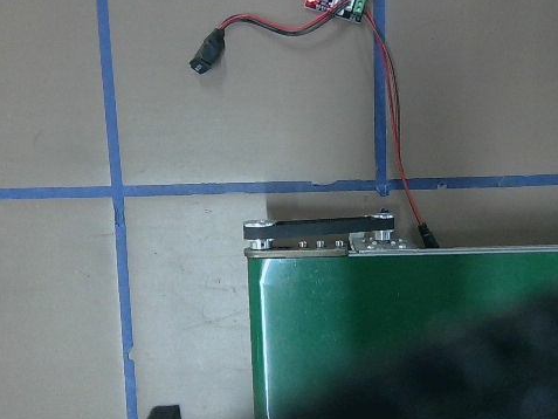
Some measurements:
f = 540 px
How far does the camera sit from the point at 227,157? 490 mm
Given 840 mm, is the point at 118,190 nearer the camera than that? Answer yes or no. yes
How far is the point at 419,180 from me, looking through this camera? 480 mm
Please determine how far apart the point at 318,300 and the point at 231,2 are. 265 mm
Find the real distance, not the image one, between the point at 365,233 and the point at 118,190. 227 mm
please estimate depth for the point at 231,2 474 mm
